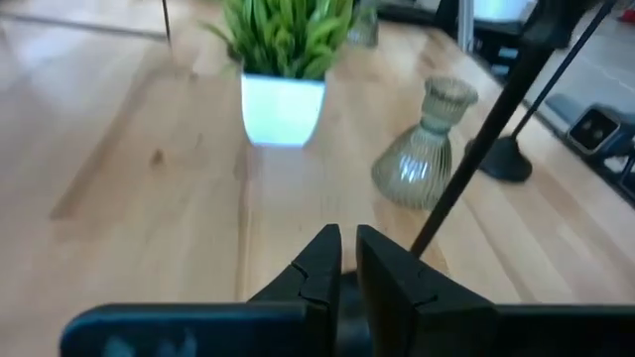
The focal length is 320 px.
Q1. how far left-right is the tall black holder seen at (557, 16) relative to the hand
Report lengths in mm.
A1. Right: 43 mm

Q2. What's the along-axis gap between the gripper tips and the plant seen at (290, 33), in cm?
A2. 13.7 cm

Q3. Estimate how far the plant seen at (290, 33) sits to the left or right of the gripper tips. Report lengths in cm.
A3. Left: 3.1 cm

